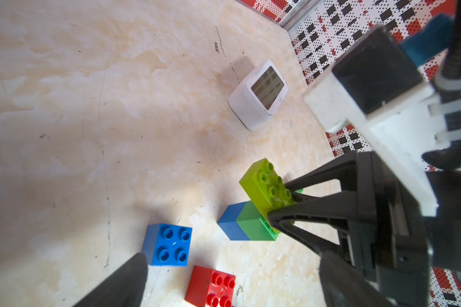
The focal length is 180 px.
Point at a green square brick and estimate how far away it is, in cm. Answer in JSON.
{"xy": [253, 227], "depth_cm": 19.6}
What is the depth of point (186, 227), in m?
0.173
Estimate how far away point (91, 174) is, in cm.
16.8
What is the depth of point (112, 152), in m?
0.184
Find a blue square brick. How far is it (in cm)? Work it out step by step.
Pixel: (167, 244)
Opposite edges: (143, 242), (189, 249)
Size in the image = √((189 - 143)² + (249 - 242)²) = 47 px
True size ≈ 4.4 cm
Distance = focal length · true size / size in the image = 180 · 4.4 / 47 = 16.9 cm
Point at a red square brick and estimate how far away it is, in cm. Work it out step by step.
Pixel: (210, 289)
Opposite edges: (189, 284), (232, 296)
Size in the image = √((232 - 189)² + (296 - 284)²) = 45 px
True size ≈ 4.7 cm
Distance = focal length · true size / size in the image = 180 · 4.7 / 45 = 18.8 cm
